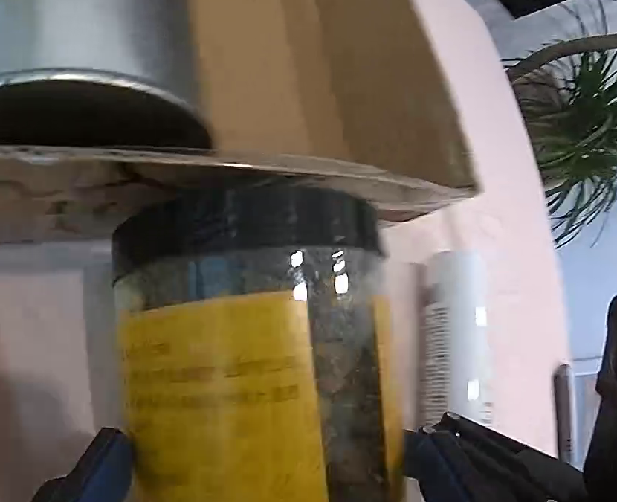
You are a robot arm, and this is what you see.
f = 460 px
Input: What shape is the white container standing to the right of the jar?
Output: A slim cylinder
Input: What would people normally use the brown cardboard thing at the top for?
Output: A cardboard box is normally used for storing or carrying things.
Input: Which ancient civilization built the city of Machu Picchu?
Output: Machu Picchu was built by the Inca.
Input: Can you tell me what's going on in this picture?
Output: A gripper is reaching around a dark-lidded jar with a yellow label, beside an open cardboard box, a white tube-like container and a green plant in the background.
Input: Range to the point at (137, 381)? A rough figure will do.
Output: About 103 millimetres
